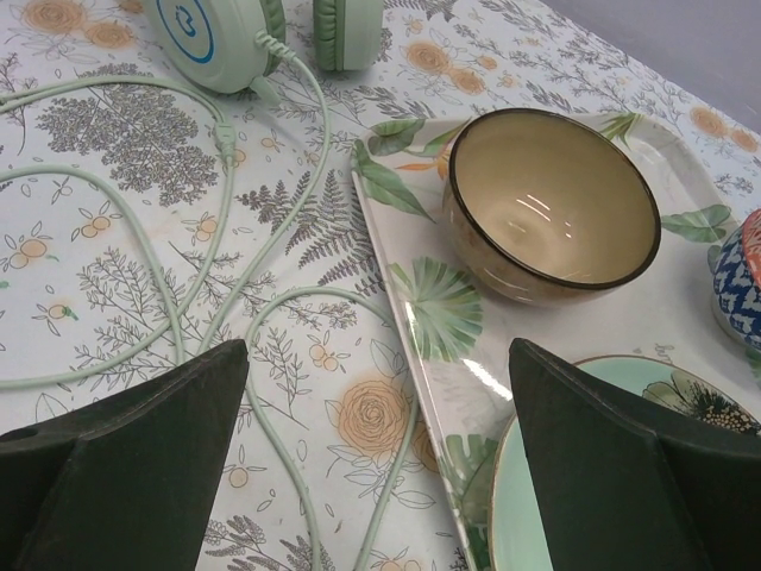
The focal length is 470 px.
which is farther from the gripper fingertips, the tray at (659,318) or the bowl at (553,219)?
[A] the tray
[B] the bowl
A
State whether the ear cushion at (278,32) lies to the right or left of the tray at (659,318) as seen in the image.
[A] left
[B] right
A
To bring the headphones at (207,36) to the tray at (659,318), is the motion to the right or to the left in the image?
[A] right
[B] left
A
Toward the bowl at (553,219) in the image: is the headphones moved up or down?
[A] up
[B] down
B
